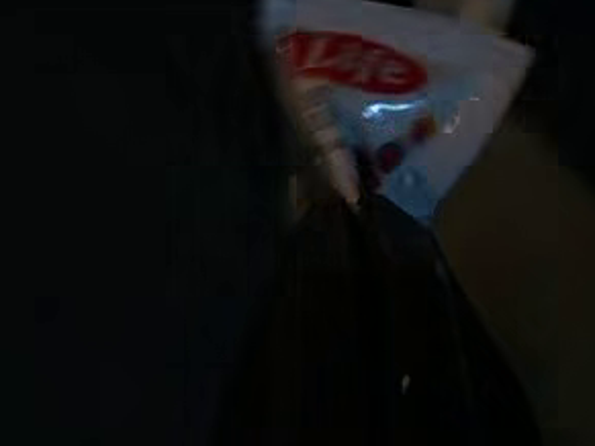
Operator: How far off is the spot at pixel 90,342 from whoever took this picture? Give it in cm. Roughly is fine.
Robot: 57 centimetres
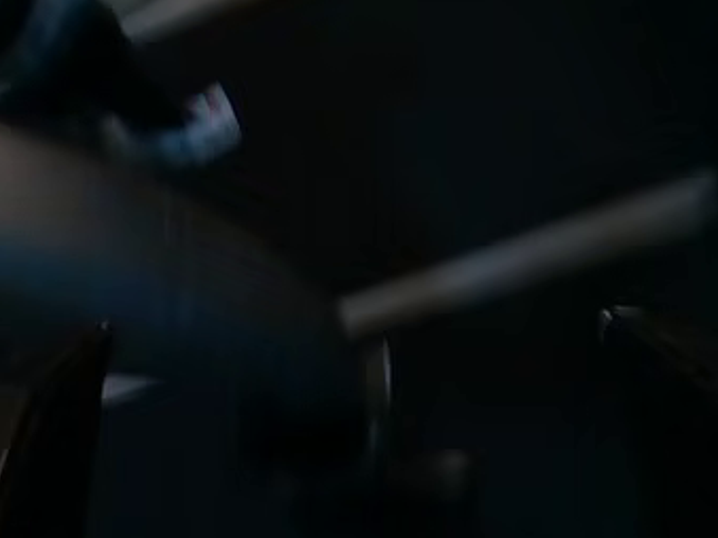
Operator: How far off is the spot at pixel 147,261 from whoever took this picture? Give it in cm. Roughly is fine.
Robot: 40 centimetres
